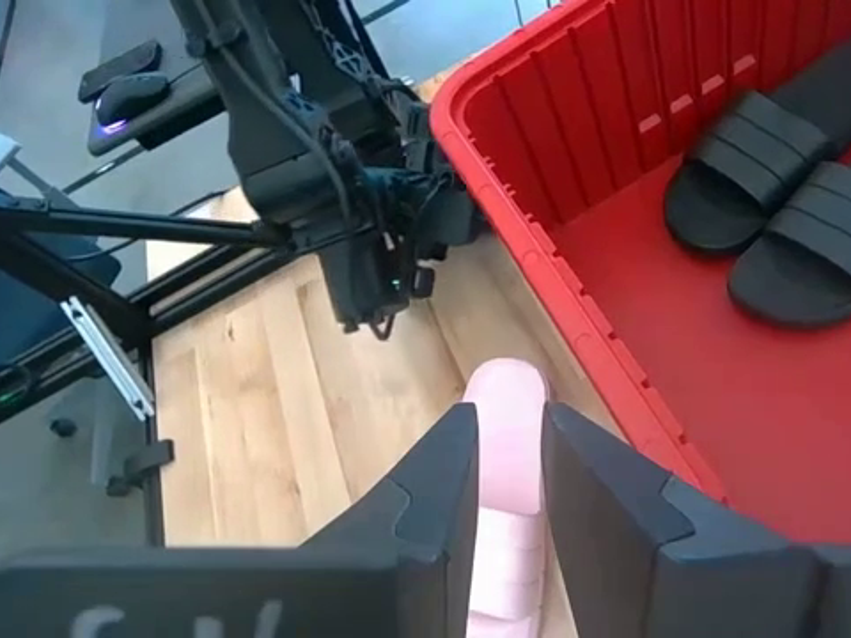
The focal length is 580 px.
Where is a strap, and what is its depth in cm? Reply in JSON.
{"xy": [763, 147], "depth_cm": 46.8}
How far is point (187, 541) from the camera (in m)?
0.553
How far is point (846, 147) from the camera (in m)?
0.490
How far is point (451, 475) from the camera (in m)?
0.074
